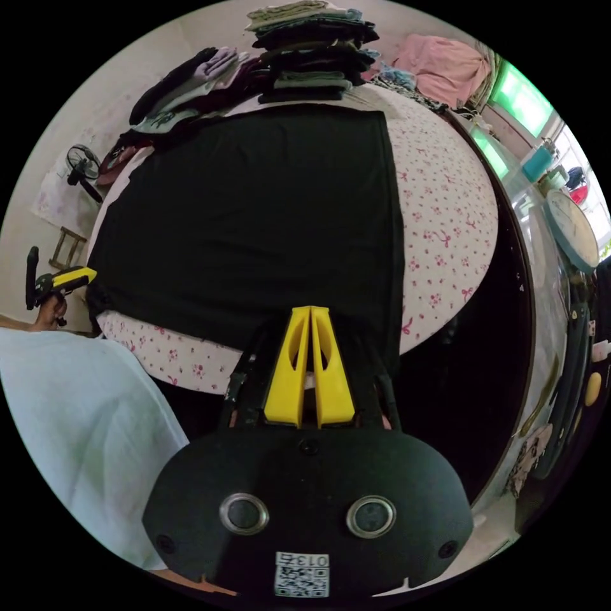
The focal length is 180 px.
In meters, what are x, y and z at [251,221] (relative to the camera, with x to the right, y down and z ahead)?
(-0.071, -0.113, 0.206)

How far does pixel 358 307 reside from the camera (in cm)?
17.9

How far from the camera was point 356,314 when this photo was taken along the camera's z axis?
17.8 cm

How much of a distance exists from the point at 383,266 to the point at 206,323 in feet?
0.695

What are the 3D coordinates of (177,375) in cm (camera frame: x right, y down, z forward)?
(-16.2, 8.4, 18.1)

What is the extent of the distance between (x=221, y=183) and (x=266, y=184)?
8.4 cm

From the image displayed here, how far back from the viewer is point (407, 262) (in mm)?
187

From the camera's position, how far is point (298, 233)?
19.8 centimetres

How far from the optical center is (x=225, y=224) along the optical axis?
0.685 feet

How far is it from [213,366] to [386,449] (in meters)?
0.193

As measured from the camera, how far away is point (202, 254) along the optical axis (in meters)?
0.203

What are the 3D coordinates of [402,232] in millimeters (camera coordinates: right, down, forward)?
(121, -96, 191)

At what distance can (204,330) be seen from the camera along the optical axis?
0.612 ft

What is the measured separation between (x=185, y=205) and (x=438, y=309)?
397mm

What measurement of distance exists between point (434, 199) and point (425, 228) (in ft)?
0.235

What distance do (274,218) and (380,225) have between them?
0.133 m

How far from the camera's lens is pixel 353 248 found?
7.50 inches

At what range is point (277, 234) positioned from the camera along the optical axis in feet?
0.655
